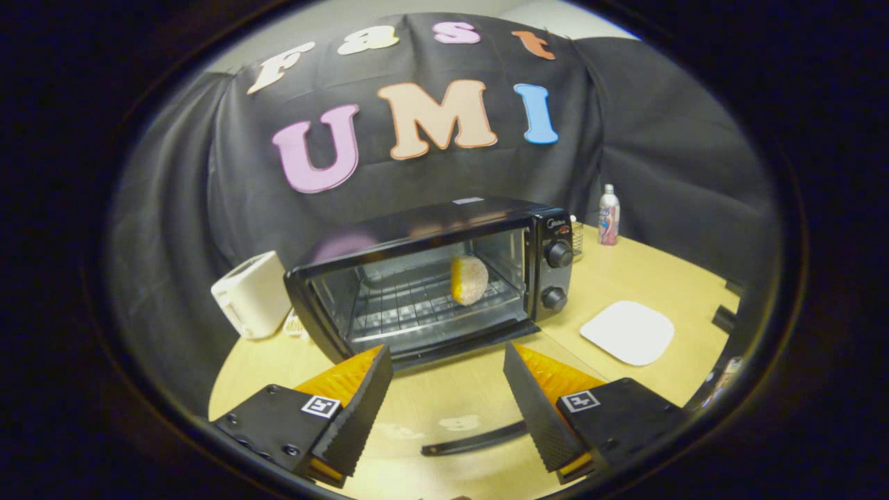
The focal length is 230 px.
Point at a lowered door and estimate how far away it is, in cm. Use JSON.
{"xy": [445, 410], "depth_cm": 20.9}
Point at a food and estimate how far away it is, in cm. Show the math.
Location: (469, 279)
Opposite edges: (451, 280), (488, 280)
Span in pixels = 488 − 451 = 37 px
Physical span ≈ 4.6 cm
Depth = focal length × physical span / span in pixels = 230 × 4.6 / 37 = 28.6 cm
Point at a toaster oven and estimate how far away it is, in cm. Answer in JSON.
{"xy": [430, 278], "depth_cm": 40.0}
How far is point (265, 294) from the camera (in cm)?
38.9
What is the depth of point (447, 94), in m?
0.543
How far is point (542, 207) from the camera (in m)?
0.257
